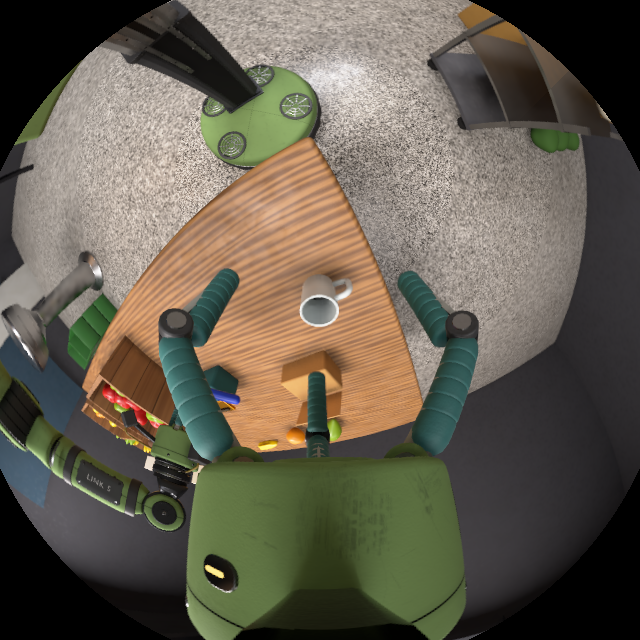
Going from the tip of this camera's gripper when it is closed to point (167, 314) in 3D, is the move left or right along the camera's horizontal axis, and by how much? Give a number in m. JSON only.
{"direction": "left", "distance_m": 0.054}

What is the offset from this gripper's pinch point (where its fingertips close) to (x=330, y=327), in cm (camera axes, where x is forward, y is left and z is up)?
(38.7, -2.7, -1.9)

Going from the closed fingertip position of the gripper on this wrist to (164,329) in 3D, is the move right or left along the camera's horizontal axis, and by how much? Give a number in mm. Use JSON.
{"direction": "left", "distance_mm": 52}

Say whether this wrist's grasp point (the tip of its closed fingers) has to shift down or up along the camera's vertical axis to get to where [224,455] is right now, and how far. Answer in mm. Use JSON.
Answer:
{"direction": "down", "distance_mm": 37}

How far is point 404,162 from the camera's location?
0.887m

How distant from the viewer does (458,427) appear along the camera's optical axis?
2346mm

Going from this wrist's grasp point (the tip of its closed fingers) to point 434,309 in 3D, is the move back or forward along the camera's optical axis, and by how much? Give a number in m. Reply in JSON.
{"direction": "back", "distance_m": 0.050}

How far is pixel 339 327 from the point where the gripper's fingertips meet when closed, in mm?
391

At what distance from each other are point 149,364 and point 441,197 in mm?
1684

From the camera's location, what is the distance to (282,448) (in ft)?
3.789

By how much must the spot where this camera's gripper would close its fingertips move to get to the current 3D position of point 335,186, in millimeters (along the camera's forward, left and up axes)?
(185, -28, 228)

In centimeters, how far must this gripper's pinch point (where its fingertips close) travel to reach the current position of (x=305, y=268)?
30.5

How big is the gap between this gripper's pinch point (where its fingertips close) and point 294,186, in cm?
29.5

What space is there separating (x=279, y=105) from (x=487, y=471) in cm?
389.4

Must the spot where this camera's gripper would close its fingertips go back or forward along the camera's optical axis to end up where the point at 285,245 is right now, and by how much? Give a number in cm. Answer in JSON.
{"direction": "forward", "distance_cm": 25.3}

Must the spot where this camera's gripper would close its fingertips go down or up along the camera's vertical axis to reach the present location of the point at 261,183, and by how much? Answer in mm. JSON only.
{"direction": "up", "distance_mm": 234}

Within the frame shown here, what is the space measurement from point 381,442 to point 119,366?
3.350m

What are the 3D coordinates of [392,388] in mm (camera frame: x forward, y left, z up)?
(712, -262, -248)

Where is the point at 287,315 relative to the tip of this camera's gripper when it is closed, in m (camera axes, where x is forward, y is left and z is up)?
(0.360, 0.074, 0.009)

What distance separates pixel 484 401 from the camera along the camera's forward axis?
2.354 metres
